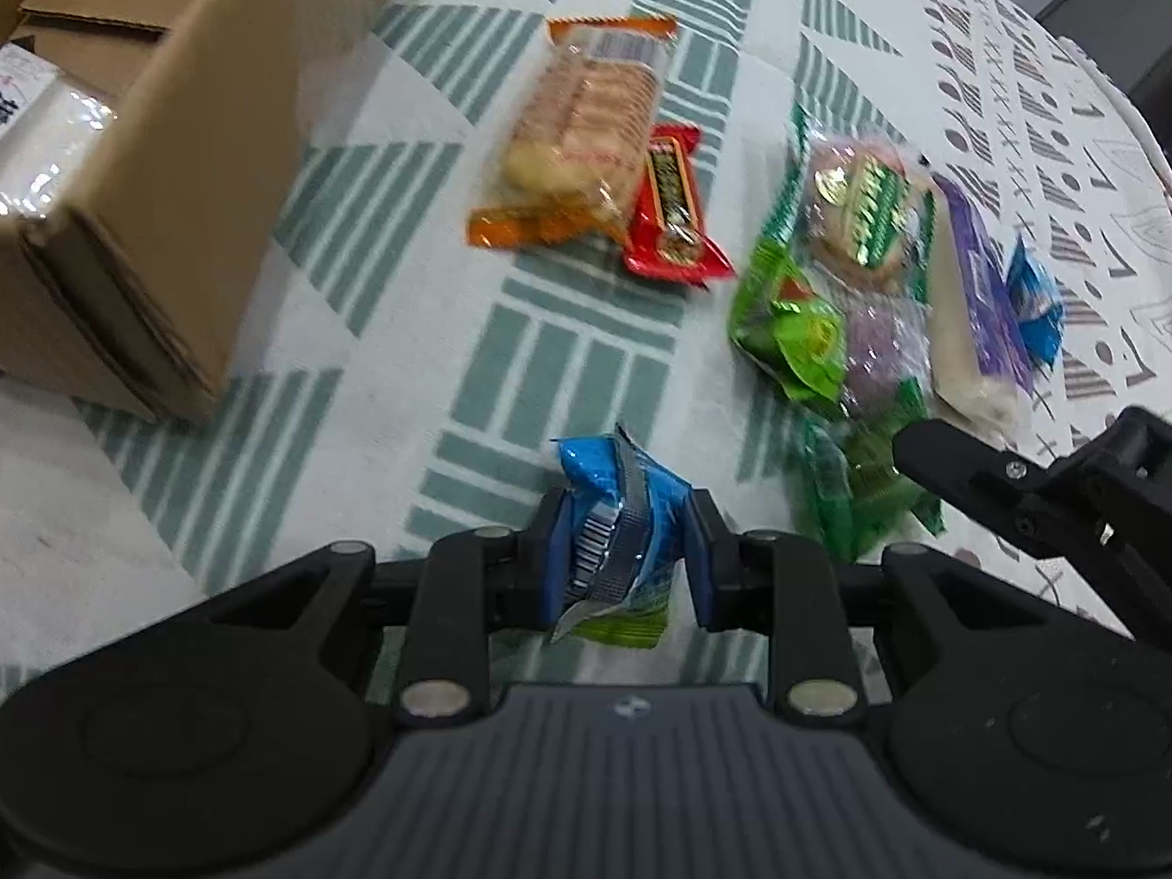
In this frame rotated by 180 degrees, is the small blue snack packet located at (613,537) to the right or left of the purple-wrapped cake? right
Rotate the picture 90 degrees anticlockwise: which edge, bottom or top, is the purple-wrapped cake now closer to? top
